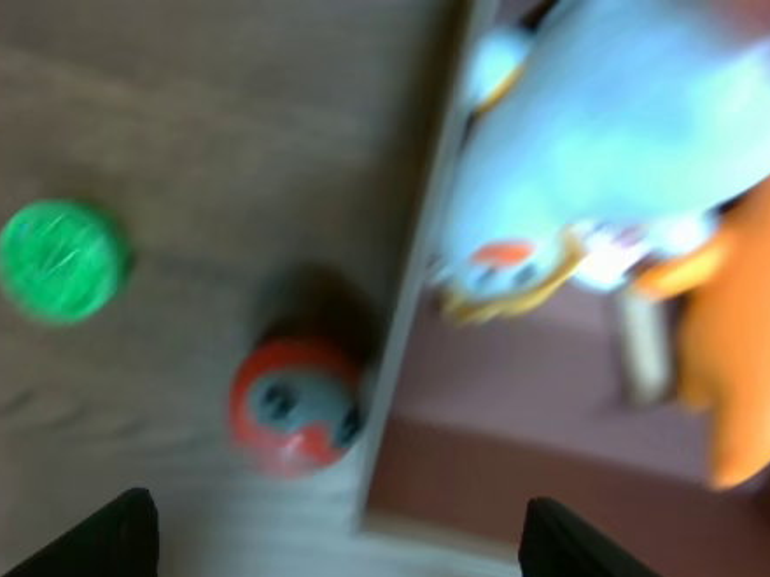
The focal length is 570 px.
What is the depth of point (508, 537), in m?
0.202
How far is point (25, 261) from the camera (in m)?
0.242
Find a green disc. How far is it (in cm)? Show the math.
Location: (58, 245)
Edge pixels: (14, 215), (103, 304)
Span in the image = sqrt((103 - 14)^2 + (304 - 215)^2) = 126 px
Physical span: about 5.1 cm
Distance = focal length * physical span / span in the image = 570 * 5.1 / 126 = 23.1 cm
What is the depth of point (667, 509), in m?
0.242
